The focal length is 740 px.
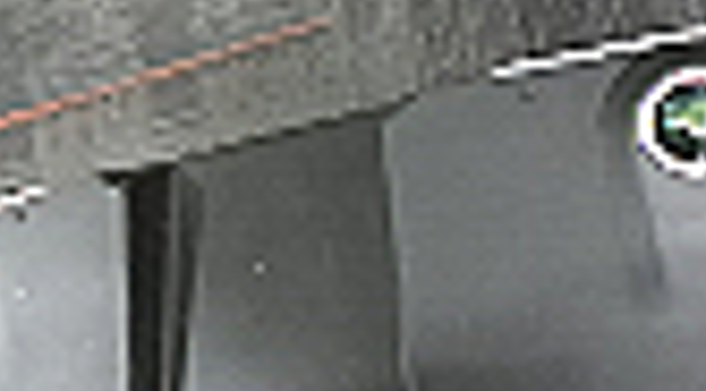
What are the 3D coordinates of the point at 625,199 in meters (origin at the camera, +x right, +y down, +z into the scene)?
(0.142, 0.002, 0.381)

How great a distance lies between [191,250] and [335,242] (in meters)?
0.11

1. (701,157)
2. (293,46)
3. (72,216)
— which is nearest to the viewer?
(701,157)

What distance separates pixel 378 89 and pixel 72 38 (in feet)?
1.26

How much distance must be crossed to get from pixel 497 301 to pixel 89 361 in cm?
27.5

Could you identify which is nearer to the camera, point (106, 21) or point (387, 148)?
point (387, 148)

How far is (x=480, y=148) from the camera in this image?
42.0cm

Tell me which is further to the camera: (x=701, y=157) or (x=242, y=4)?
(x=242, y=4)

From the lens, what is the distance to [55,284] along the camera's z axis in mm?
522

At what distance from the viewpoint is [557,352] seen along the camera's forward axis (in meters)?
0.39

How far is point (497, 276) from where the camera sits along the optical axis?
15.98 inches

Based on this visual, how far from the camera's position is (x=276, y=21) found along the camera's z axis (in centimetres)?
77.8

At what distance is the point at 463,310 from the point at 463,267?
2.3cm

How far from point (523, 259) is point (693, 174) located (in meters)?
0.10

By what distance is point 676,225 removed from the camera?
0.37 metres

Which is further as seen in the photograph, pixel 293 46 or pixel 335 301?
pixel 293 46

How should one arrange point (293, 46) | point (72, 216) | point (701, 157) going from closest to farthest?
point (701, 157) < point (72, 216) < point (293, 46)

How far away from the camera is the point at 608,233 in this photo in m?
0.38

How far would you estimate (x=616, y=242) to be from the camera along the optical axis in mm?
381

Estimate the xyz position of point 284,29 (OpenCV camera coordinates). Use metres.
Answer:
(-0.070, -0.173, 0.773)

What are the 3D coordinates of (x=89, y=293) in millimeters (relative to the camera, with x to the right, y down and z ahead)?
(-177, 66, 511)

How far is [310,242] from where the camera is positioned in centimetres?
49.1

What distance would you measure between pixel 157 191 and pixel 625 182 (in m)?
0.32
